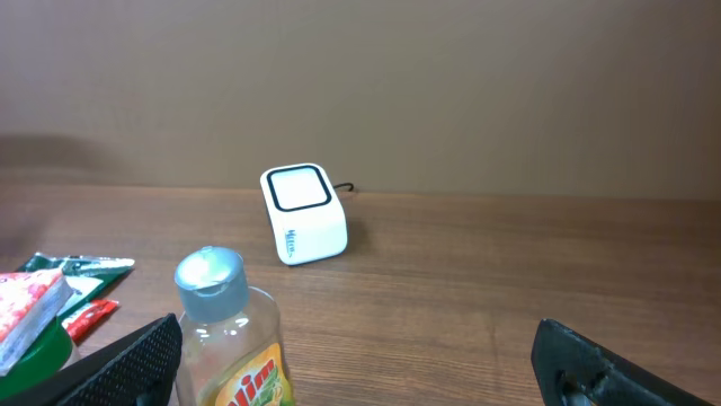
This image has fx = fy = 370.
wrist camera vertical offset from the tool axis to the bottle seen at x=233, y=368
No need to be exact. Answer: 8 cm down
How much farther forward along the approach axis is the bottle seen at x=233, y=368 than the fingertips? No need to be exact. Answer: about 6 cm
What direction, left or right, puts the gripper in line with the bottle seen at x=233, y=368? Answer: left
